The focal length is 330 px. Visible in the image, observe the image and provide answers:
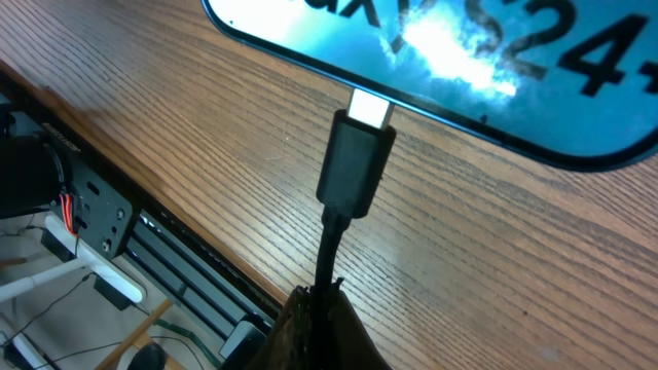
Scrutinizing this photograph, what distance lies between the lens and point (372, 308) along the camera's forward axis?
25.7 centimetres

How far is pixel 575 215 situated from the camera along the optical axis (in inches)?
7.88

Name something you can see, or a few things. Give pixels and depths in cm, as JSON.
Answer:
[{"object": "charger", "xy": [354, 163], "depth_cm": 7.8}]

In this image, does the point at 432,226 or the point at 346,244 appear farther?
the point at 346,244

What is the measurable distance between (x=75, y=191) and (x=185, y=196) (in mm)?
102

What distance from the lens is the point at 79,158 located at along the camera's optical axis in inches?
11.35

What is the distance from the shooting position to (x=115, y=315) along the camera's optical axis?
1.580 m

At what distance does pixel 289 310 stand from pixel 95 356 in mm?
2182

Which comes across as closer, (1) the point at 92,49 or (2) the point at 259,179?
(2) the point at 259,179

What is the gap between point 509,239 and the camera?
215 mm

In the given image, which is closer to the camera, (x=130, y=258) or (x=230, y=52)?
(x=230, y=52)

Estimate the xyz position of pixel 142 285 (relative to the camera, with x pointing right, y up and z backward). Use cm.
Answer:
(-82.4, -45.7, -148.6)

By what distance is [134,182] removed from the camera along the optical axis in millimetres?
307

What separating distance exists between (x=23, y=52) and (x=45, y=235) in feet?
5.662

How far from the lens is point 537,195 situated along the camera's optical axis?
0.671 feet

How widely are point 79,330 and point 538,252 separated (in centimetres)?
216.5

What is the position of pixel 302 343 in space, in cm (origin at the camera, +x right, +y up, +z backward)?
(-0.4, -3.1, -6.3)

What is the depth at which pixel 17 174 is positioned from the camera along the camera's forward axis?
255 millimetres
